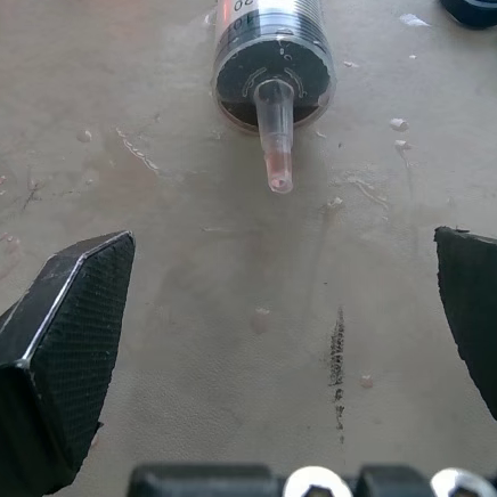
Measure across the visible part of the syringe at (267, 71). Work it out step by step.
Actual size ≈ 3.5 cm
Edges: (214, 71), (333, 71)
Size in pixels = 333 - 214 = 119 px
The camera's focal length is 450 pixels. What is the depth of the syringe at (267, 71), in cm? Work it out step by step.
Depth = focal length × actual size / size in pixels = 450 × 3.5 / 119 = 13.2 cm
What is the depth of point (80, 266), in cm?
7.5
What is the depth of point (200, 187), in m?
0.14
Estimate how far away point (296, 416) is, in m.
0.10
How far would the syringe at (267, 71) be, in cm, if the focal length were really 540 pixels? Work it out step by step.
Depth = focal length × actual size / size in pixels = 540 × 3.5 / 119 = 15.9 cm
